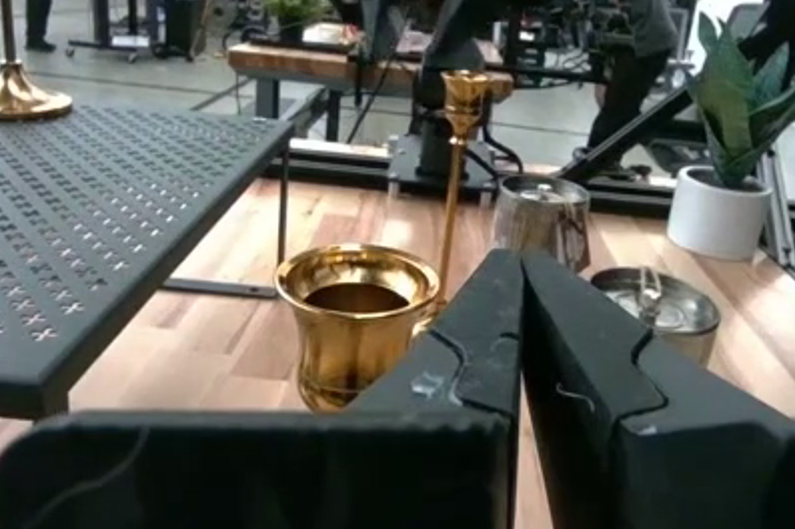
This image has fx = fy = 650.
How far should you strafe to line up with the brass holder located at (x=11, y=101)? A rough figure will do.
left by 29 cm
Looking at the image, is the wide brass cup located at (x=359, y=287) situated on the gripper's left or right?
left
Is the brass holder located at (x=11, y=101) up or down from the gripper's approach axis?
down
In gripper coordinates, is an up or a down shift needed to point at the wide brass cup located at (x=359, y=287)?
down
